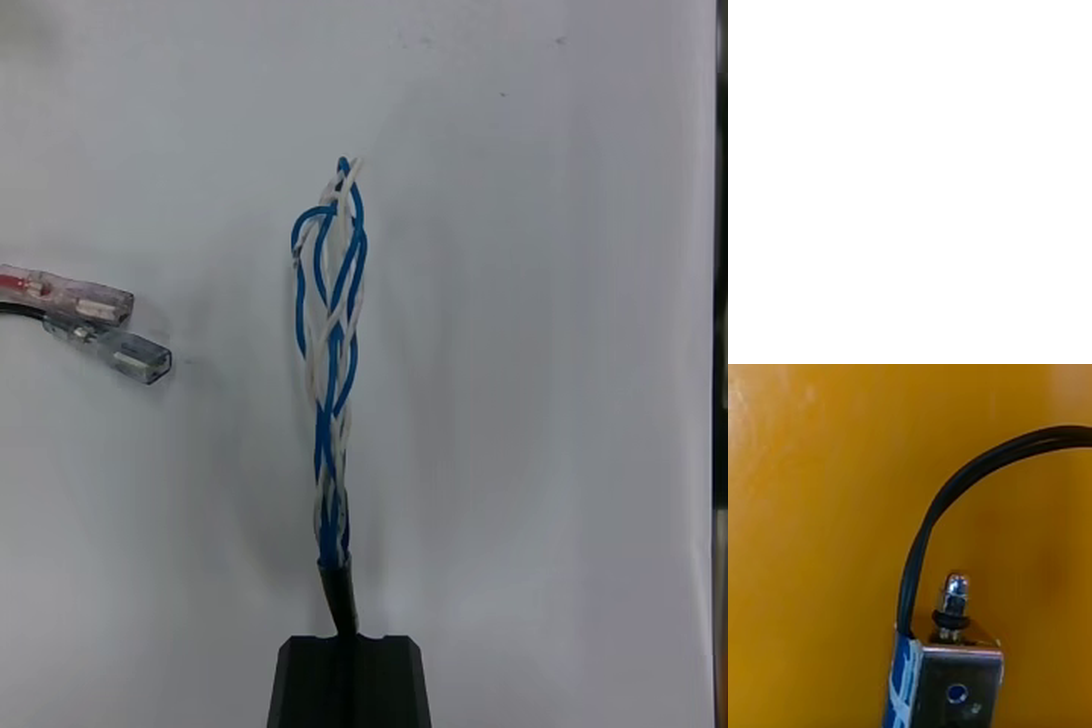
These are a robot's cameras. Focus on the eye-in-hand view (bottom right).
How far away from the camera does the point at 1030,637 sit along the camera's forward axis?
0.124 metres

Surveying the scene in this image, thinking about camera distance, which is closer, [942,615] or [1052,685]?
[942,615]

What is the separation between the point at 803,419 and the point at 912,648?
4.1cm

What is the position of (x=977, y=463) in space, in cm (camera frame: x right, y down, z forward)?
(1.1, -1.4, 11.1)

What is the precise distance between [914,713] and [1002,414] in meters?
0.052

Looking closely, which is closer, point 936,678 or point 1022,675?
point 936,678

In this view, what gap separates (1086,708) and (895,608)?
0.043 metres

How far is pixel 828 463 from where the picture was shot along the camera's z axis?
0.109 m

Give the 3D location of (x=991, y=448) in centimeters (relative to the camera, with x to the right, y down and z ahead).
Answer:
(1.4, -1.7, 11.4)

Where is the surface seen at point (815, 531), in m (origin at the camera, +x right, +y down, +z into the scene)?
(-0.016, -0.002, 0.110)

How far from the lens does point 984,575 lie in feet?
0.391

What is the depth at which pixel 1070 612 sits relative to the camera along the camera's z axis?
0.125m

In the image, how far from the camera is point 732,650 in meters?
0.111

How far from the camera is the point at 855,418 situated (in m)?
0.108

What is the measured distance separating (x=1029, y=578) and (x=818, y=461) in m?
0.044

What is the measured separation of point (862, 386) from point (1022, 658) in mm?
58

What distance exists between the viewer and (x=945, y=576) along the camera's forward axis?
11.7 centimetres

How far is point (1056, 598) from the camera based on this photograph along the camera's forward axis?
0.123 meters

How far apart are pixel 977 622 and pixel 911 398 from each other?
0.042 m

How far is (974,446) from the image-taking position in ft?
0.373
